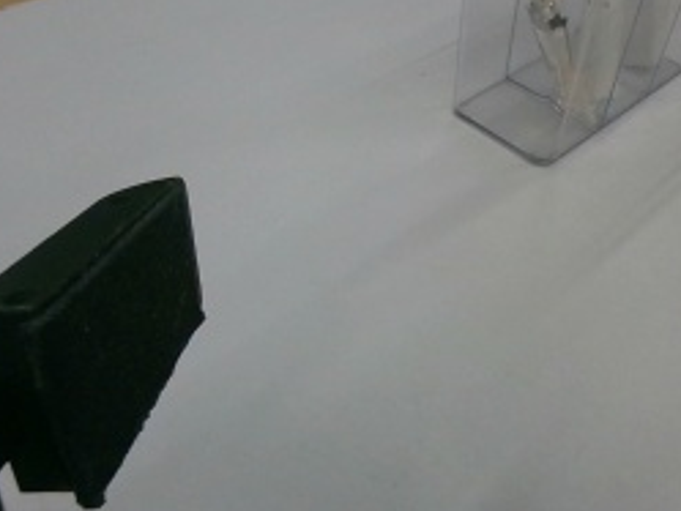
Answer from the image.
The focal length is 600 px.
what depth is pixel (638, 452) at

17.0 cm

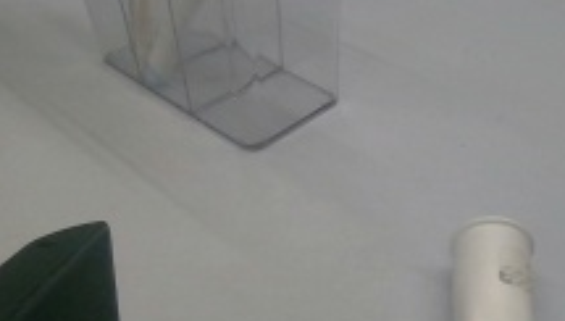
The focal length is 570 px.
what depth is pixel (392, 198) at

22.5 cm

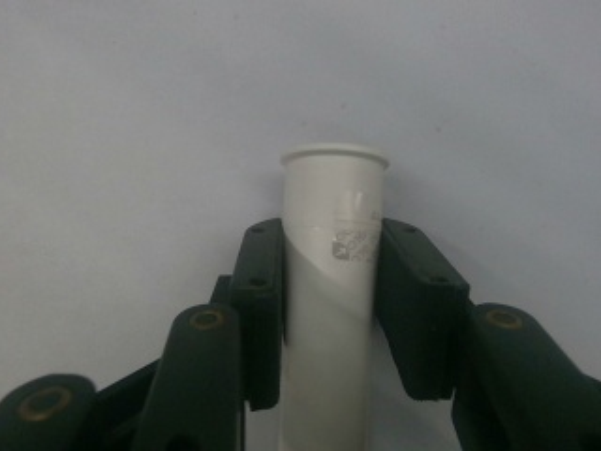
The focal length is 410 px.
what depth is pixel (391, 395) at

11.1 cm

